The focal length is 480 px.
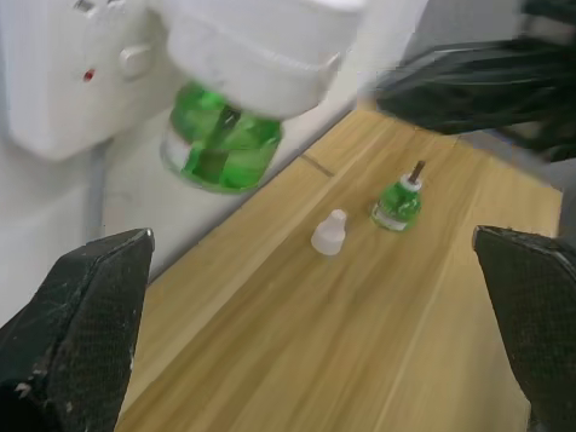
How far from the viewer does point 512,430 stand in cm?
34.5

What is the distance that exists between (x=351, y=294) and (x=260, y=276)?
0.255 feet

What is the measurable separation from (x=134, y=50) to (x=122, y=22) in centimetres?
1.2

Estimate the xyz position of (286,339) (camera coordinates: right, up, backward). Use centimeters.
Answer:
(-0.2, -9.0, -35.5)

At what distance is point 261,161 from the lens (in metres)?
0.166

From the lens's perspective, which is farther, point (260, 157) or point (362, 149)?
point (362, 149)

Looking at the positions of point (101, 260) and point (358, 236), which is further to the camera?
point (358, 236)

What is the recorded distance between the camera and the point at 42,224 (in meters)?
0.221

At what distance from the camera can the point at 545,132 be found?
163mm

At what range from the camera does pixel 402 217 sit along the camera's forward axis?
0.470 metres

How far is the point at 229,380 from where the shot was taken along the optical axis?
0.320 m

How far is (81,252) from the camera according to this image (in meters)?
0.082

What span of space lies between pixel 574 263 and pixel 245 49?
0.090m

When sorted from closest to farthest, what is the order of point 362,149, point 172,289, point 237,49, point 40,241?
1. point 237,49
2. point 40,241
3. point 172,289
4. point 362,149

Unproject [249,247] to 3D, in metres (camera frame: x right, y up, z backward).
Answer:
(-0.033, -0.027, -0.414)

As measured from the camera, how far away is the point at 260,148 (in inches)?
6.28

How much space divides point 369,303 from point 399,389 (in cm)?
7.6
